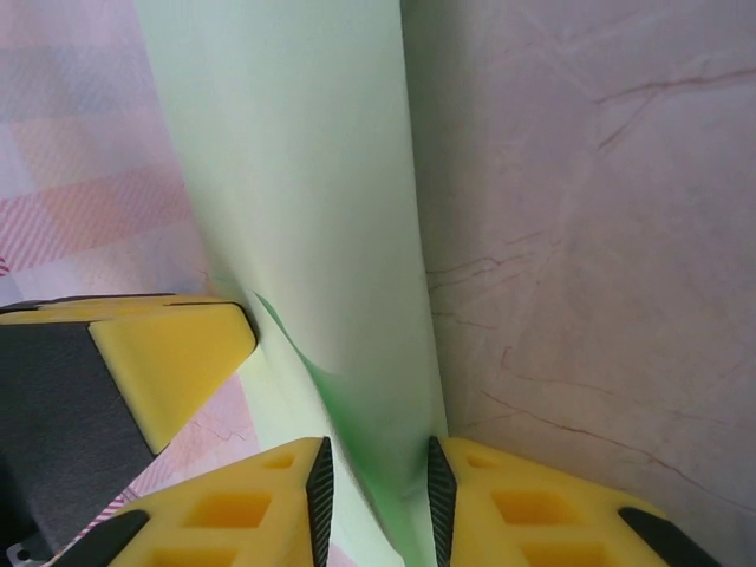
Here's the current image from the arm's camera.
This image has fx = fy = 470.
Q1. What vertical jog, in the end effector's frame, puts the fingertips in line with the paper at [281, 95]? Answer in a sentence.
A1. The TCP, moving up or down in the gripper's own frame to center on the paper at [281, 95], needs to go 6.6 cm up.

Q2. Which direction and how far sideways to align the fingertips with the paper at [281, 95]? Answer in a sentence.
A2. The lateral shift required before the jaws line up with the paper at [281, 95] is 1.8 cm left.

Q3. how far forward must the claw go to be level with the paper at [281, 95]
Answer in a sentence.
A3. The forward offset of the paper at [281, 95] from the gripper's fingertips along the approach axis is 2.2 cm.

